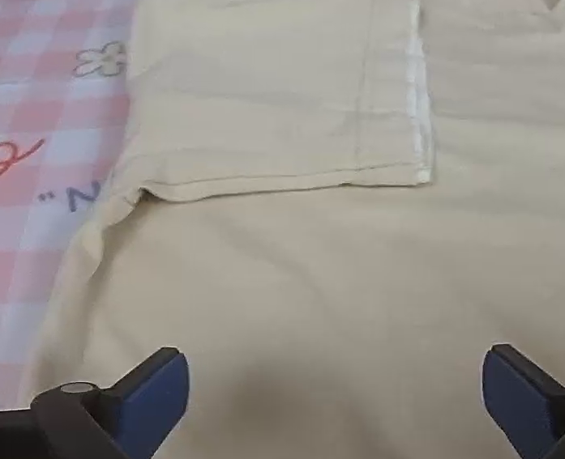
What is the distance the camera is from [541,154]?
273 millimetres

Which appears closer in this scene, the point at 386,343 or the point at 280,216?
the point at 386,343

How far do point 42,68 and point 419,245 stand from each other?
0.23 meters

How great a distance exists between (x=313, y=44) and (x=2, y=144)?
17.2cm

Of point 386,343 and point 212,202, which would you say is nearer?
point 386,343

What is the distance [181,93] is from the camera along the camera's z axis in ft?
0.90

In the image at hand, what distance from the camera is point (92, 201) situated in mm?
244

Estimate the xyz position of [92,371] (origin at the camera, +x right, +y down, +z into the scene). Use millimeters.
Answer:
(-63, 47, 188)

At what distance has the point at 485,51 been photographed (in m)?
0.34

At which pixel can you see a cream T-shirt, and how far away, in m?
(498, 236), 0.235 m

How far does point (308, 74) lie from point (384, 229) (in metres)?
0.11

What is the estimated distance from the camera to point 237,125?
25.9cm

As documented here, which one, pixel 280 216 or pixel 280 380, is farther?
pixel 280 216

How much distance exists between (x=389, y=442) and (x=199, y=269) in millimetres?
91

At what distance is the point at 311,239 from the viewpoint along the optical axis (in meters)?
0.23

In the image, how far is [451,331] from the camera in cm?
20.3

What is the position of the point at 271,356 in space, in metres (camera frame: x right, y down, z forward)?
(-0.004, 0.042, 0.195)

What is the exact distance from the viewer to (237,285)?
0.21 m
